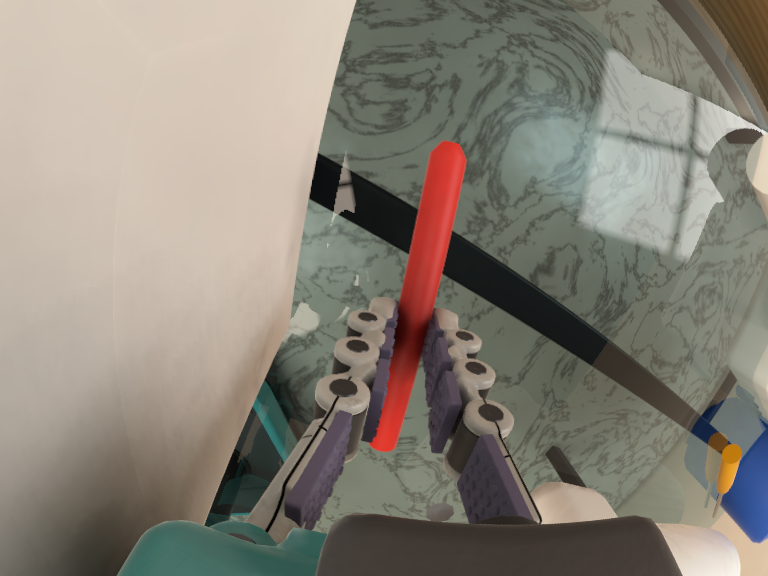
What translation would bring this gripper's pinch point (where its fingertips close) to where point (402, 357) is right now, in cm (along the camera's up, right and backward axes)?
(-0.8, -0.3, -0.8)

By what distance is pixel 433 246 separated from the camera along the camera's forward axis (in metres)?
0.141

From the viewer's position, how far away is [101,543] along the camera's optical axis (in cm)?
2.8

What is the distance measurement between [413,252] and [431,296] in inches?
0.81

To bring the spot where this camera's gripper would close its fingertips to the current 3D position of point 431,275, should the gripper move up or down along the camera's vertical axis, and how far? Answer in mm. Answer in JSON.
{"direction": "up", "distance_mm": 29}

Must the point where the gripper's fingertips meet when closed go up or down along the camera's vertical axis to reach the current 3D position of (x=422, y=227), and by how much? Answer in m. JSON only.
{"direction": "up", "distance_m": 0.049}

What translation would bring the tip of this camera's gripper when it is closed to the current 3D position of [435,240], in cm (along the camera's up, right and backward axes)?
(4.3, 1.0, 0.7)

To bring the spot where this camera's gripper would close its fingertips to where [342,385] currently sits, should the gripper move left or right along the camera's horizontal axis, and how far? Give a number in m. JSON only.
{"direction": "left", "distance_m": 0.023}

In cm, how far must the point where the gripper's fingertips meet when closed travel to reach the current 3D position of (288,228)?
7.7

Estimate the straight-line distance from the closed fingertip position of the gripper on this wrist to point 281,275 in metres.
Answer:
0.069

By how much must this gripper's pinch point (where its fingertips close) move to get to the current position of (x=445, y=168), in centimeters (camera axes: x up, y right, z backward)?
(7.2, 1.3, 1.5)

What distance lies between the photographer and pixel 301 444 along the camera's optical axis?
76 millimetres

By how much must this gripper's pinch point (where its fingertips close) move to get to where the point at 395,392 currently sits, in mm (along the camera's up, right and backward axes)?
(-26, -6, -13)

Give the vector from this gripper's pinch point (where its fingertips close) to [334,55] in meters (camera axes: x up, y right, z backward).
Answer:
(0.149, -0.038, -0.009)

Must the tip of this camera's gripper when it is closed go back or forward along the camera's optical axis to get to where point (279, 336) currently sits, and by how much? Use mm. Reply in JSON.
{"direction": "forward", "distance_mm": 39}

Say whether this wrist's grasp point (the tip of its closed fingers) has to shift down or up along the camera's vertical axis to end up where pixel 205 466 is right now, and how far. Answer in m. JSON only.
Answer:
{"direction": "down", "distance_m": 0.025}

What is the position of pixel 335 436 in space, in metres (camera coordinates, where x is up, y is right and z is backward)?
(-0.034, -0.011, -0.074)

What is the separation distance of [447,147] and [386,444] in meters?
0.147

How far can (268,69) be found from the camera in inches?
2.83
